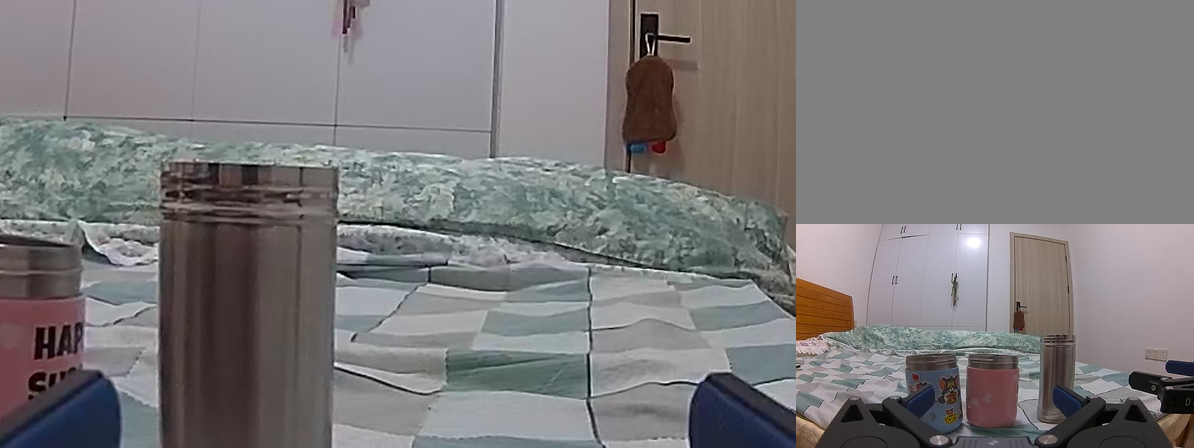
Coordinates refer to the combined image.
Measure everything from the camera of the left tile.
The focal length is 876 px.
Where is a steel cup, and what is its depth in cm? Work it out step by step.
Location: (247, 384)
Edge pixels: (158, 379), (332, 380)
Size in the image = sqrt((332 - 158)^2 + (380 - 379)^2) = 174 px
Actual size ≈ 5.8 cm
Distance = focal length * actual size / size in the image = 876 * 5.8 / 174 = 29.2 cm
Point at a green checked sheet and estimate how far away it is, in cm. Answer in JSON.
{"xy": [523, 418], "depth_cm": 48.3}
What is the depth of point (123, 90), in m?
2.493
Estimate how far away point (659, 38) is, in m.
2.281
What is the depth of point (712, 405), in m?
0.122
